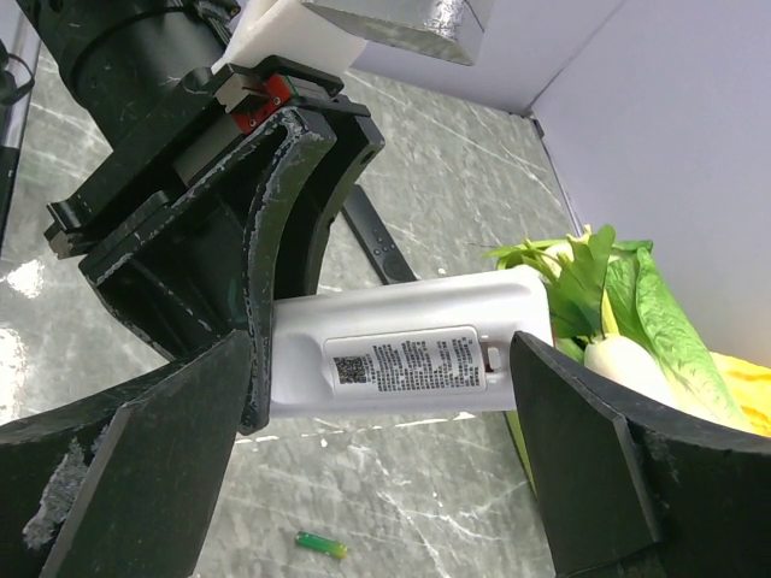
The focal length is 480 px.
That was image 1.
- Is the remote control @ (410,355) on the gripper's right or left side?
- Right
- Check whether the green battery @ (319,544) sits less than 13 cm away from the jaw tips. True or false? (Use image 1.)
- False
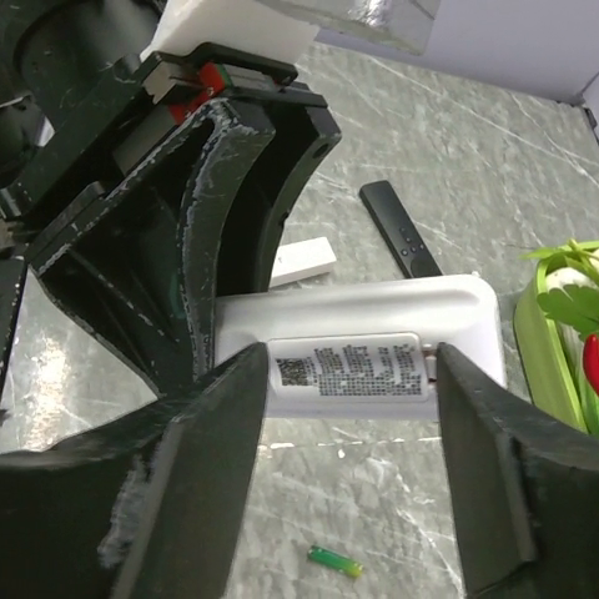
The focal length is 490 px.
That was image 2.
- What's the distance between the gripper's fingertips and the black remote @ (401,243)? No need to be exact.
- 39 cm
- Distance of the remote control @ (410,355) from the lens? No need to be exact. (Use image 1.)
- 16 cm
